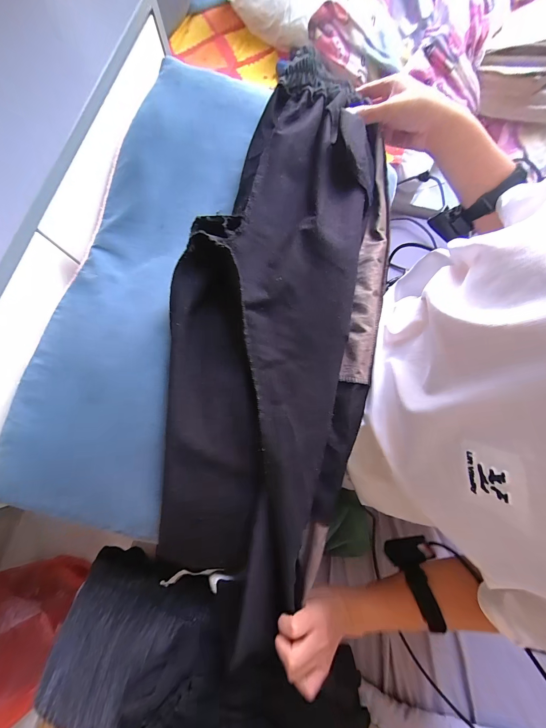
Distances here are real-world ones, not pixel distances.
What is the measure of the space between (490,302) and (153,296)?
1.175 ft

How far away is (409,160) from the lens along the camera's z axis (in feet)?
1.832

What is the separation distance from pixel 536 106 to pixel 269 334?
72.9 centimetres

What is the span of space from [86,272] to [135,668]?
578 millimetres

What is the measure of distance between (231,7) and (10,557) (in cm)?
160.7

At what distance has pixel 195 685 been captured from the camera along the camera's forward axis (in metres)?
0.370

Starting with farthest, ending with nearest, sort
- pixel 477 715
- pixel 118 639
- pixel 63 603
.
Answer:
pixel 63 603 > pixel 477 715 > pixel 118 639

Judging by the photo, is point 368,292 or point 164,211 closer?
point 368,292

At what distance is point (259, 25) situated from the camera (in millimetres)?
583

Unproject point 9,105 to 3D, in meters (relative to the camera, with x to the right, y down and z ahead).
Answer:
(-0.556, -0.546, 0.569)

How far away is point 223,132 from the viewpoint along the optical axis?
40.0 centimetres

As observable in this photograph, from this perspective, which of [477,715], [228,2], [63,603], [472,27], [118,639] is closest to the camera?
[118,639]

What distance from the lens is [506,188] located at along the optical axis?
0.366 metres

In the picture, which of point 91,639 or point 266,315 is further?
point 91,639

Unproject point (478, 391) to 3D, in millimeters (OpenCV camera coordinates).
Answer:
(158, 21, 208)

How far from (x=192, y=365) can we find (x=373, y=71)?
715mm

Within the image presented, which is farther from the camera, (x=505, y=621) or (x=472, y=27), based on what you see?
(x=472, y=27)

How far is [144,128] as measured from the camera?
1.264ft

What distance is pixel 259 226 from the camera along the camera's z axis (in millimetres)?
323

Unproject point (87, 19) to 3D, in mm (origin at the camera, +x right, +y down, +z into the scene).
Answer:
(-318, -592, 464)

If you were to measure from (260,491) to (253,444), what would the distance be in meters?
0.060

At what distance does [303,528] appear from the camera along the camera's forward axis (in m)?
0.332

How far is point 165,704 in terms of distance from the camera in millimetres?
362
